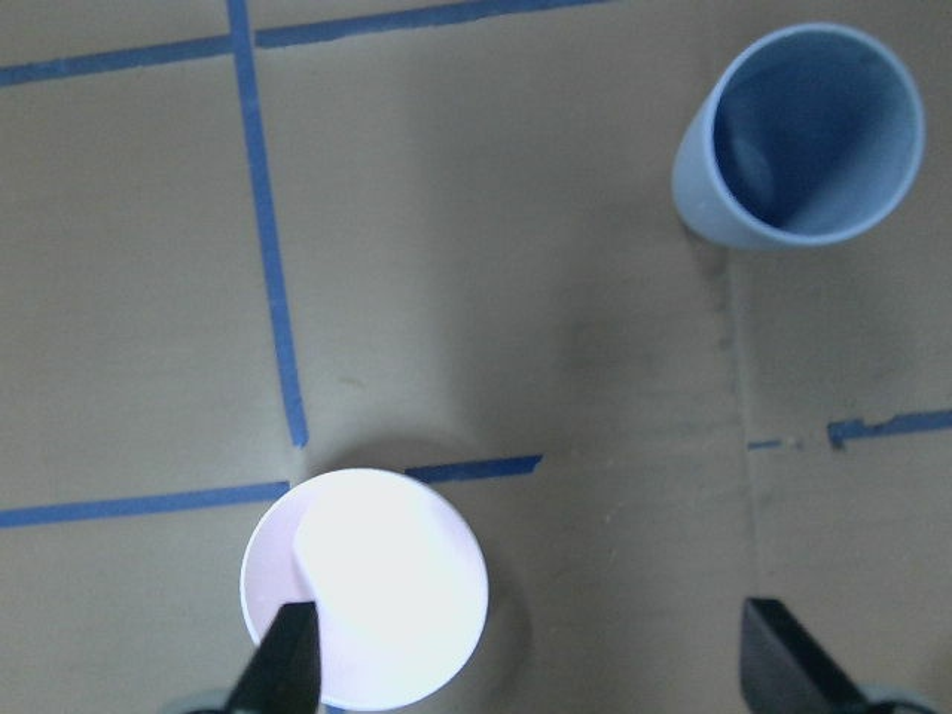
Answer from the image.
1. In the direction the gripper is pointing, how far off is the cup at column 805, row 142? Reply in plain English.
The fingertips would draw even with the cup at column 805, row 142 after a forward move of 16.6cm.
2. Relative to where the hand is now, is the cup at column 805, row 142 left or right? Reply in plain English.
Horizontally, the cup at column 805, row 142 is offset from the gripper to the right.
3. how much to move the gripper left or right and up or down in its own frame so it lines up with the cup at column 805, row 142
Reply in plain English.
The in-plane displacement from the gripper axis to the cup at column 805, row 142 amounts to 13.5cm to the right and 13.9cm up.
